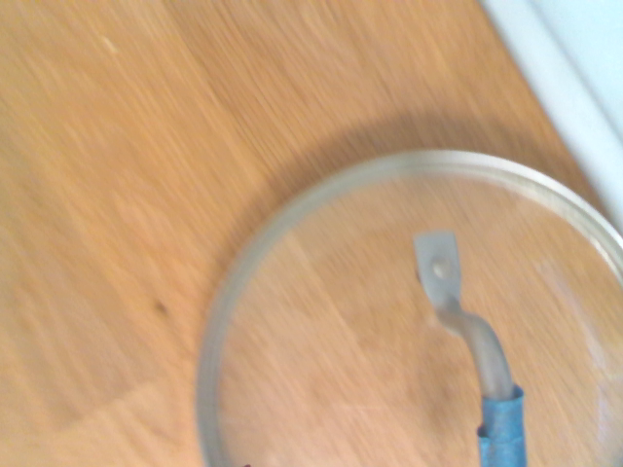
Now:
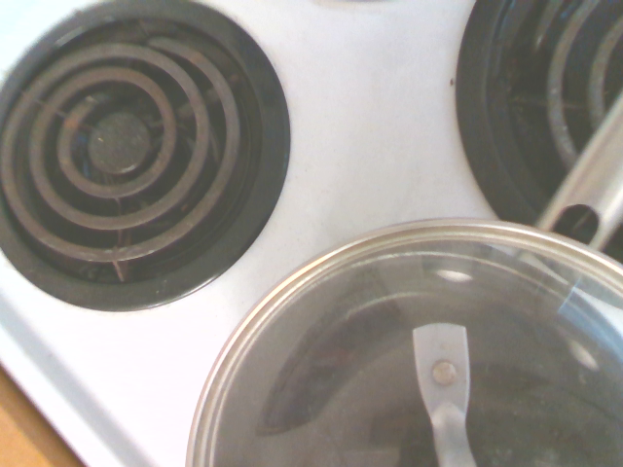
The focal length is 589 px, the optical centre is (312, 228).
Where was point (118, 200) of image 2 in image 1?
out of view
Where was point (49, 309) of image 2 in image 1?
out of view
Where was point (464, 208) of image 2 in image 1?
out of view
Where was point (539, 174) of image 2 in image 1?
out of view
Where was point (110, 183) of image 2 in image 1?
out of view
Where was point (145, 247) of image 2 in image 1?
out of view
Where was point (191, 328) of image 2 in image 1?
out of view
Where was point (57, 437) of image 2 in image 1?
out of view
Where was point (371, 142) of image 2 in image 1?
out of view
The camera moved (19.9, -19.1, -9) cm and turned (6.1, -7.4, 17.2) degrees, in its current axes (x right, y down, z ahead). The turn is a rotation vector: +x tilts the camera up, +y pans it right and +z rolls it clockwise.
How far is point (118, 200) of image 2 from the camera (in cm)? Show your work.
Match in image 1: out of view, so can't triangulate
Depth by eye ≈ 32.4 cm
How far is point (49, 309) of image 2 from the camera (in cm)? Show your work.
Match in image 1: out of view, so can't triangulate
Depth by eye ≈ 32.6 cm
